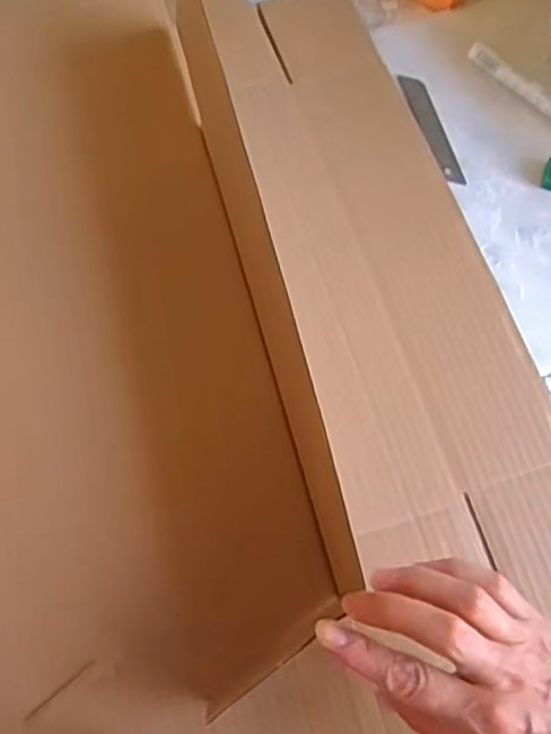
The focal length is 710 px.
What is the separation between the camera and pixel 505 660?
31.5cm

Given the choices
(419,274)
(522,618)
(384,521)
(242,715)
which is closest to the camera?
(522,618)

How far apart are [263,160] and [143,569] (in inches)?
11.26

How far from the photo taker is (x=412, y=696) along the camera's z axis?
1.015 ft

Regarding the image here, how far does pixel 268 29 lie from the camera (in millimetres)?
559

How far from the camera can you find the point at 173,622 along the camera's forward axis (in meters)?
0.385

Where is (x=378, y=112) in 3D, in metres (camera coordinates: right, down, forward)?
(0.077, -0.192, 0.534)

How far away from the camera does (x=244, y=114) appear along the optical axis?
20.18 inches

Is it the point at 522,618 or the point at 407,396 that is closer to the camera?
the point at 522,618

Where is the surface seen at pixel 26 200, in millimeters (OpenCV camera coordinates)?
(-168, -112, 468)

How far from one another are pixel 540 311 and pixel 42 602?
0.363 meters

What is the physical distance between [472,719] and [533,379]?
0.735 ft

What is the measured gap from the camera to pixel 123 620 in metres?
0.382

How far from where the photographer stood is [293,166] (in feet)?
1.643

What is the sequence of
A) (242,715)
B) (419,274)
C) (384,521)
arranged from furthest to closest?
(419,274), (384,521), (242,715)

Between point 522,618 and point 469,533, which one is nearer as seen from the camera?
point 522,618

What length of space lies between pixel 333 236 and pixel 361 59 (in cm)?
16.9

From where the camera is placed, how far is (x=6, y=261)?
447mm

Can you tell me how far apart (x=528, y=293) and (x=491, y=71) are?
0.629 ft

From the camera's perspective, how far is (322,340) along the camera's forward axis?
0.450 meters

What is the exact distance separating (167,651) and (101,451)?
0.119 m

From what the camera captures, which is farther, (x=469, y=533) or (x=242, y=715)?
(x=469, y=533)

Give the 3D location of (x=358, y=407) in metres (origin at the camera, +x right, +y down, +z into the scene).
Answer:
(0.051, 0.025, 0.442)
